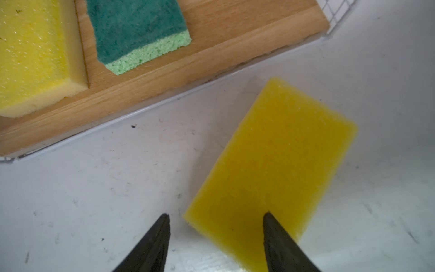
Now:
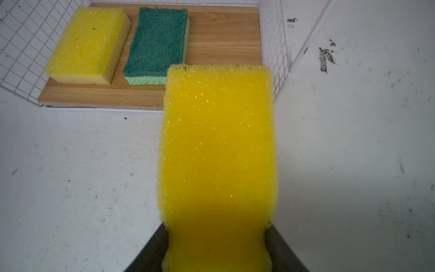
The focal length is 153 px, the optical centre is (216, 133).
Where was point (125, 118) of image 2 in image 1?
[133, 127]
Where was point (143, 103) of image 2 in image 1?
[149, 94]
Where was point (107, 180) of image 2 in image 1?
[152, 218]
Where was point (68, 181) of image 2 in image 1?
[102, 239]
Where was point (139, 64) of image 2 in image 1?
[117, 34]
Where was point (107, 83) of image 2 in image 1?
[83, 89]
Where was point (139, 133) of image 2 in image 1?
[163, 138]
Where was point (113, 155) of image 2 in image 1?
[142, 181]
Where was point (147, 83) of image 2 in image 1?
[140, 62]
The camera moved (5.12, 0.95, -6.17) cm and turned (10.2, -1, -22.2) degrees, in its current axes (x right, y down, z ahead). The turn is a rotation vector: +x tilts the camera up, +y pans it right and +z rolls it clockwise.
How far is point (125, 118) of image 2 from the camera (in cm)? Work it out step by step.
Match in image 1: (133, 127)
Lens distortion: small
With the camera's turn undone = (133, 127) rotated by (-10.2, 1, 22.2) degrees = (140, 124)
Parallax in x = 140 - 125 = 15 px
Pixels from centre = 140 - 216 = -76 px
Depth = (focal length · move right - pixels from centre · move ahead) / parallax = (153 · 5.12 - (-76) · (-6.17)) / 15 = (783.36 - 468.92) / 15 = 314.44 / 15 = 21.0 cm
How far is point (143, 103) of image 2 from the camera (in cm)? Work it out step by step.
Match in image 1: (149, 94)
Lens distortion: small
With the camera's turn undone = (149, 94) rotated by (-10.2, 1, 22.2) degrees = (168, 101)
Parallax in x = 168 - 143 = 25 px
Pixels from centre = 168 - 216 = -48 px
Depth = (focal length · move right - pixels from centre · move ahead) / parallax = (153 · 5.12 - (-48) · (-6.17)) / 25 = (783.36 - 296.16) / 25 = 487.2 / 25 = 19.5 cm
